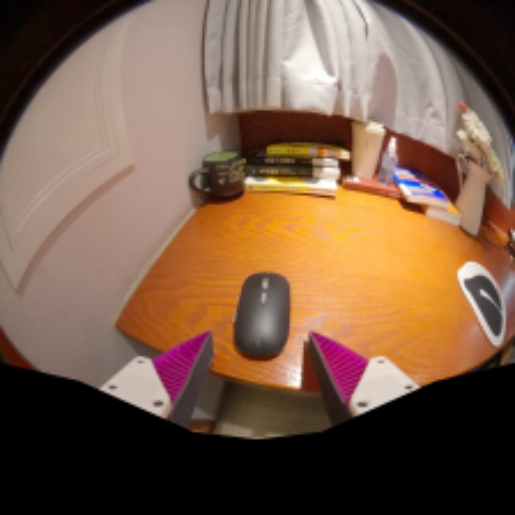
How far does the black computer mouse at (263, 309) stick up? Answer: 29 millimeters.
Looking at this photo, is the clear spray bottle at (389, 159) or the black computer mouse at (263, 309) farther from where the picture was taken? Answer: The clear spray bottle.
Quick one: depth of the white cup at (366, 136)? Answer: 366 millimeters.
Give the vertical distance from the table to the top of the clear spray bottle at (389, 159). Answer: 142 millimeters.
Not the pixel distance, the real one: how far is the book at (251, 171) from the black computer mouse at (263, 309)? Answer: 366 millimeters.
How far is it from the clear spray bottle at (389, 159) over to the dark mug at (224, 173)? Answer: 400 millimeters.
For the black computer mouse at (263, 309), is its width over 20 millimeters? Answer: Yep.
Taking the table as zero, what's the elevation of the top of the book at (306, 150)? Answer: 95 millimeters.
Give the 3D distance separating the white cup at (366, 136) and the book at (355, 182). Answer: 128 millimeters.
